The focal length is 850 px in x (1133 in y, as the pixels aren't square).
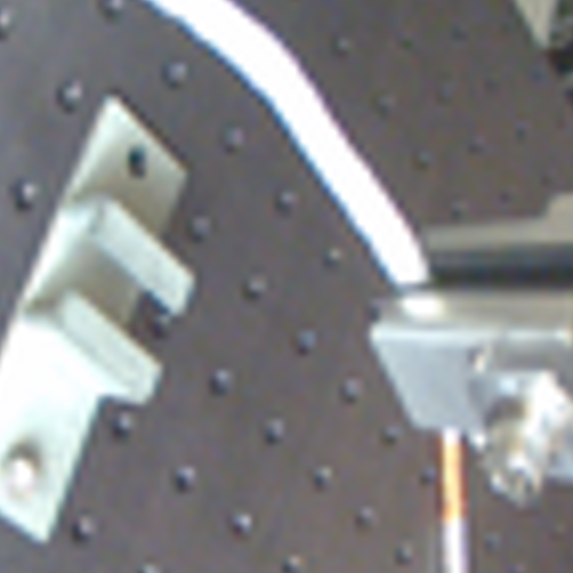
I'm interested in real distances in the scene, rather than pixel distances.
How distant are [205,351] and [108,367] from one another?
56 millimetres

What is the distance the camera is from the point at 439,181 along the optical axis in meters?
0.324

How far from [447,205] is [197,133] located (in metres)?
0.119

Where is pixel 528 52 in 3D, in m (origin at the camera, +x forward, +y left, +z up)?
(0.369, -0.110, 0.080)

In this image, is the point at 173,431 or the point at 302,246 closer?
the point at 173,431

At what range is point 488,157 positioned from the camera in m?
0.346

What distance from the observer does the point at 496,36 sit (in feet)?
1.156

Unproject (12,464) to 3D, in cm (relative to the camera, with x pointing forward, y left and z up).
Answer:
(20.6, 7.0, -3.4)

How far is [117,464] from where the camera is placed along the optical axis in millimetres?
231

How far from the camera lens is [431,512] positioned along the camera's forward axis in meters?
0.319

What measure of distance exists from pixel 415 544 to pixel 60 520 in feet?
0.482

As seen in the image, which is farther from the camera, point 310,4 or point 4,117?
point 310,4

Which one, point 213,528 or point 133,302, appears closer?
point 133,302

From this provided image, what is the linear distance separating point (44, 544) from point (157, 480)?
1.47 inches

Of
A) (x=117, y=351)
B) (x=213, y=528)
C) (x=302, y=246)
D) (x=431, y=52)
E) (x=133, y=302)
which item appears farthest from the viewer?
(x=431, y=52)

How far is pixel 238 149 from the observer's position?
0.260 metres

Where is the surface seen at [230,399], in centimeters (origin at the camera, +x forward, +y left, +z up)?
(25.7, 1.7, -2.6)

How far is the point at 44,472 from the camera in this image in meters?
0.214

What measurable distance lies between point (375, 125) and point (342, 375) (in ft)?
0.224

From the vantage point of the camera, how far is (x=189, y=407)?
0.812ft

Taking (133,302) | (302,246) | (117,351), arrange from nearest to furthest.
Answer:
(117,351) < (133,302) < (302,246)

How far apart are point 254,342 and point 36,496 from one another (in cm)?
8.1

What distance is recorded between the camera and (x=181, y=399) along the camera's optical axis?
0.806 feet
